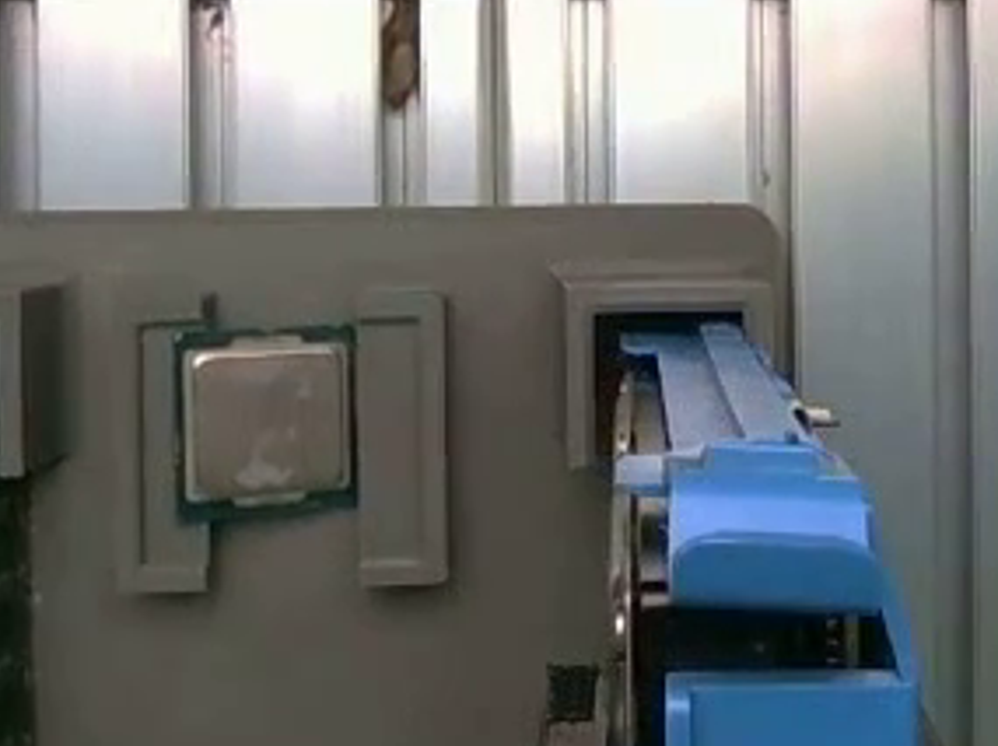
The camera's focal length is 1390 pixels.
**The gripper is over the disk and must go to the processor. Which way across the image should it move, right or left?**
Left

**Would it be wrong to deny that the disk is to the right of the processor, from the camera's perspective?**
Yes

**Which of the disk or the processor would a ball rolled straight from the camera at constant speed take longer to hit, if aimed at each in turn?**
The processor

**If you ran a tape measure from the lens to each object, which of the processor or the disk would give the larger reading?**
The processor

